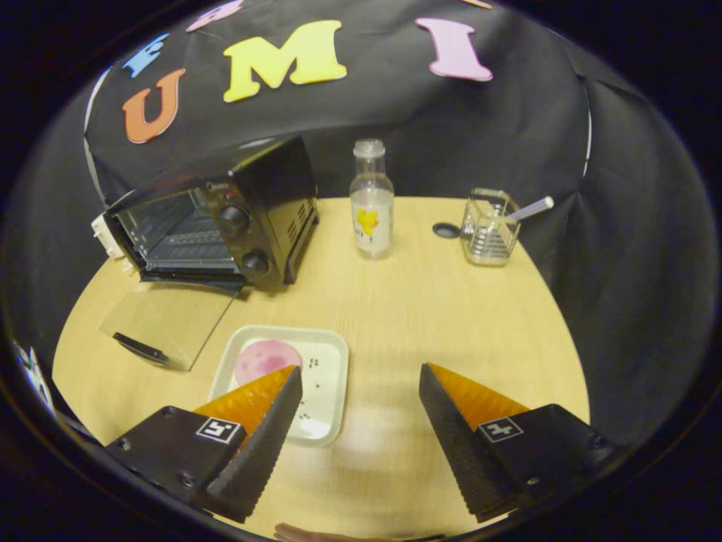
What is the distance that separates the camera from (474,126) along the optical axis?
470mm

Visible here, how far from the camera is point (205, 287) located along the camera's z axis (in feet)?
1.212

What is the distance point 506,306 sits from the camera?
304 millimetres

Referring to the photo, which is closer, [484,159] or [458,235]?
[458,235]

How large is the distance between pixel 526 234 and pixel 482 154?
12.72 inches

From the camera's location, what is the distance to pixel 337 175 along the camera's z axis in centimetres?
59.0

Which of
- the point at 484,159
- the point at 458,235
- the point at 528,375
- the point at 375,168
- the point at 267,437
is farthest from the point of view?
the point at 484,159

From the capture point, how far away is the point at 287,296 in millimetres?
344

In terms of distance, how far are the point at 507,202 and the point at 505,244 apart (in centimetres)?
9.4

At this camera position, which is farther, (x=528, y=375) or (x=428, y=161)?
(x=428, y=161)

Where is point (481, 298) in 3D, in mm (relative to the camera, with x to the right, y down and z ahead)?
(177, 45, 321)

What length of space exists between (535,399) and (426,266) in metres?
0.280

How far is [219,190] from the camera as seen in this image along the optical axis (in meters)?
0.225

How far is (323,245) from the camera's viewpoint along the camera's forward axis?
1.433 feet

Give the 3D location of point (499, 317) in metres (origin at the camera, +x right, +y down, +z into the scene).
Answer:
(0.192, 0.071, 0.291)

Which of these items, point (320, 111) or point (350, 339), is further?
point (320, 111)

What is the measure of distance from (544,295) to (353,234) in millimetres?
370

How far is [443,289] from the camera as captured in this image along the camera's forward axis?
1.116 feet

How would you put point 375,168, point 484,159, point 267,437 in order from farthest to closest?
1. point 484,159
2. point 375,168
3. point 267,437

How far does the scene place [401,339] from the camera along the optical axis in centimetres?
27.9

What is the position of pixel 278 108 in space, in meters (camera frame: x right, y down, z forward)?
(-0.200, -0.457, 0.442)

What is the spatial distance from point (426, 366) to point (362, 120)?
23.49 inches

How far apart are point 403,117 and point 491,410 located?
24.97 inches
